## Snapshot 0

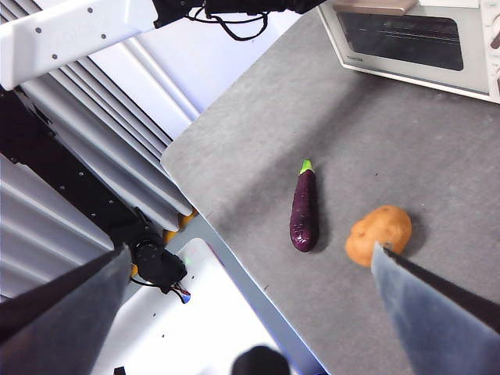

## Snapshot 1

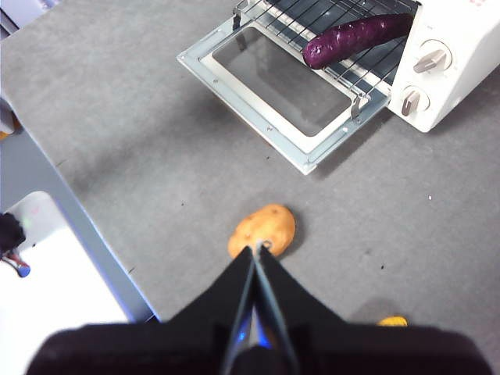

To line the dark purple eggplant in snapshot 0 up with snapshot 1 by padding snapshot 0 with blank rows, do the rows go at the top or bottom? bottom
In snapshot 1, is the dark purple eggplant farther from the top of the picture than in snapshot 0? no
